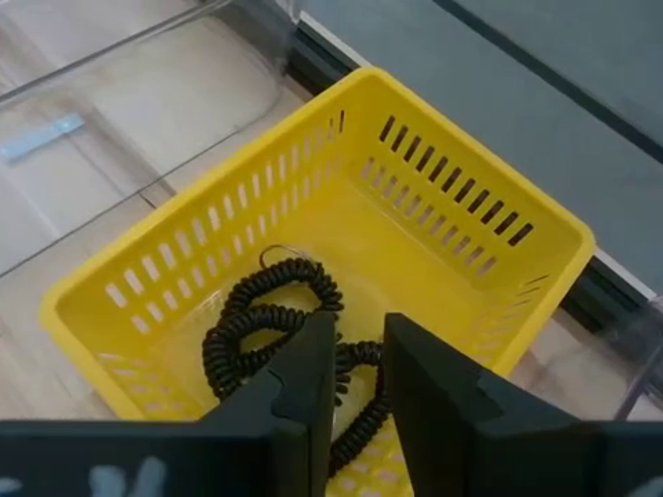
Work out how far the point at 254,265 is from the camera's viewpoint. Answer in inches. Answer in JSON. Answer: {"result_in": 7.6}
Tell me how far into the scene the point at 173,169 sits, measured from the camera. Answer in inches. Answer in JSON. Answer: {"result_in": 8.4}
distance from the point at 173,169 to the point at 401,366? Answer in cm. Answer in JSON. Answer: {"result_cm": 16.5}
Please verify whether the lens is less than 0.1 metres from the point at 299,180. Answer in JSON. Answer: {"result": false}
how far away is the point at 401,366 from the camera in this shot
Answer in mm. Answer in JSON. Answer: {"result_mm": 90}
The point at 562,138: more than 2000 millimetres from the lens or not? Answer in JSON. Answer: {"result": false}
